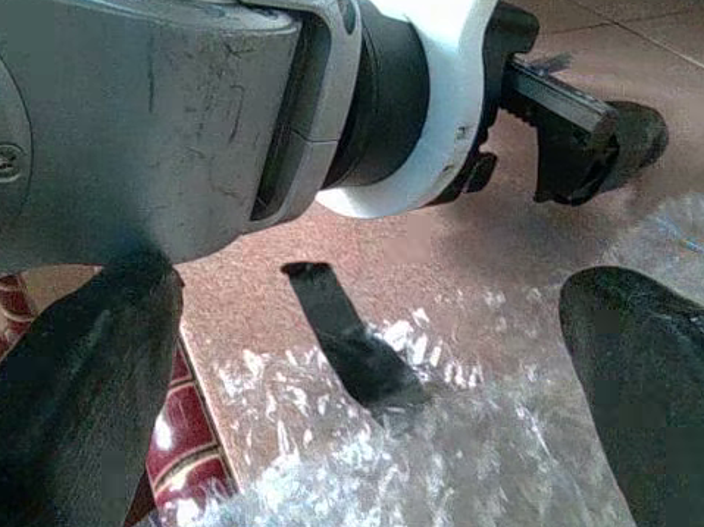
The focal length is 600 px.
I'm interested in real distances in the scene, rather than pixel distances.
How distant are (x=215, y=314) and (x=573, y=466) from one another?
0.10m

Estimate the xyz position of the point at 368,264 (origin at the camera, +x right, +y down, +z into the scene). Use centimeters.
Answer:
(0.5, 0.0, 18.1)

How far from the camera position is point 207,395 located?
0.14 metres

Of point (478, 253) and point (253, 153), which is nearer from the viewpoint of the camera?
point (253, 153)

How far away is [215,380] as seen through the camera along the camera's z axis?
0.15 m

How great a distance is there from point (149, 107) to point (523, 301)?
0.396 ft

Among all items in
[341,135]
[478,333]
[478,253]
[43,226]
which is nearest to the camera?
[43,226]

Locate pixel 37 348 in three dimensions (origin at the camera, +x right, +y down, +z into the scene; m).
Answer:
(-0.035, 0.009, 0.065)

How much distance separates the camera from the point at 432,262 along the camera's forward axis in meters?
0.18

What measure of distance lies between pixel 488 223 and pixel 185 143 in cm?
12.8

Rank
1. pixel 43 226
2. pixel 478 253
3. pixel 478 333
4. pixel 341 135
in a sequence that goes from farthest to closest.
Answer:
pixel 478 253 > pixel 478 333 > pixel 341 135 > pixel 43 226

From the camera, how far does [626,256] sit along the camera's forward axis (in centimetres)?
18.6

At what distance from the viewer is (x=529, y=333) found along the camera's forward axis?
147 mm

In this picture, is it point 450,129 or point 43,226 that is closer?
point 43,226

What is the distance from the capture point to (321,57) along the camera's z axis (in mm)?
101

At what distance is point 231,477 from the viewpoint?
0.416ft

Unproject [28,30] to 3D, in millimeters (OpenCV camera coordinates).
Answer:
(-40, -29, 70)

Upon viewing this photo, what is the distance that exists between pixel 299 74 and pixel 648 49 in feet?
0.90

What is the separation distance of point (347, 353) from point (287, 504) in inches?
1.85

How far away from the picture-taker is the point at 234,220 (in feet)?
0.36

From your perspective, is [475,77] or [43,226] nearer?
[43,226]

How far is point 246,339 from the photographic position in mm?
158

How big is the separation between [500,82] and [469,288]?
0.192 ft
